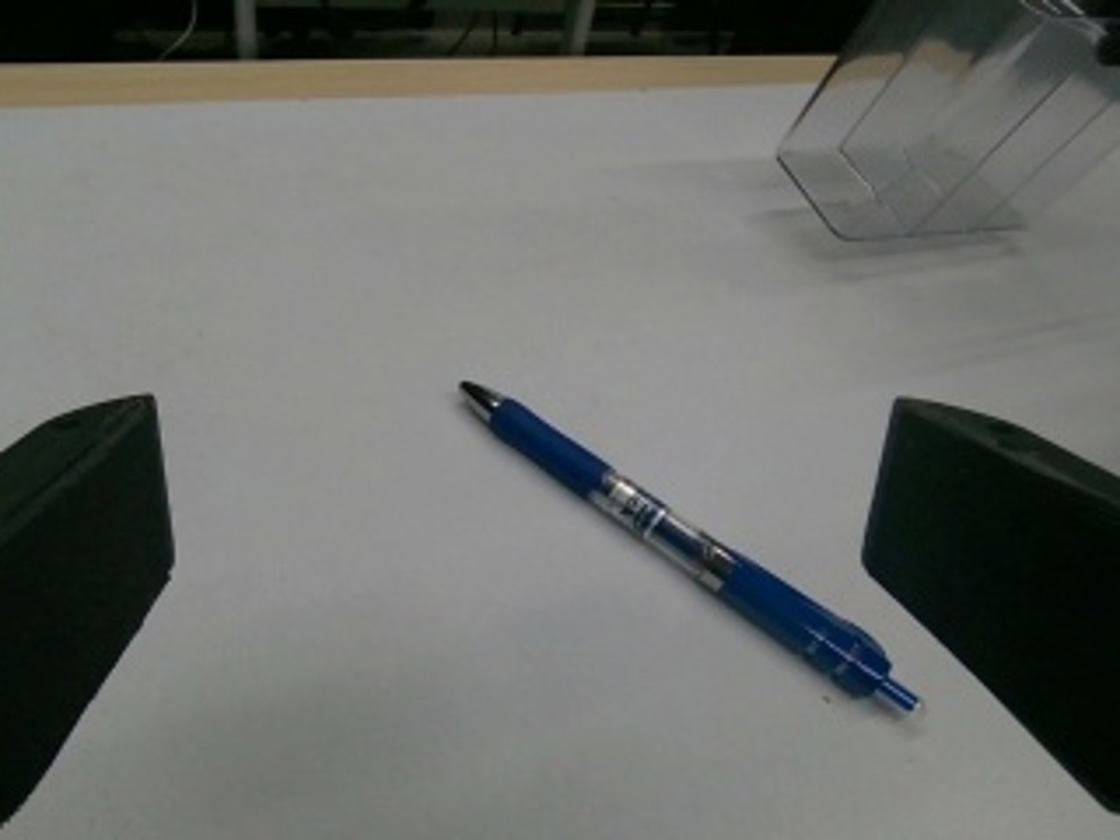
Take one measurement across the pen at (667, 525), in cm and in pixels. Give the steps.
Real size ≈ 15.0 cm
Endpoints: (469, 381), (916, 706)
Apparent size = sqrt((916 - 469)^2 + (706 - 381)^2) = 553 px
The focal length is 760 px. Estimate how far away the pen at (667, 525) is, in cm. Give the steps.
Depth = focal length * real size / apparent size = 760 * 15.0 / 553 = 20.6 cm
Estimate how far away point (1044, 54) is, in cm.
27.4
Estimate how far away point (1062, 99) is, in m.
0.292
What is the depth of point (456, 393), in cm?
25.1
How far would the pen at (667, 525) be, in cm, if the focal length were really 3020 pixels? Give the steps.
Depth = focal length * real size / apparent size = 3020 * 15.0 / 553 = 81.9 cm
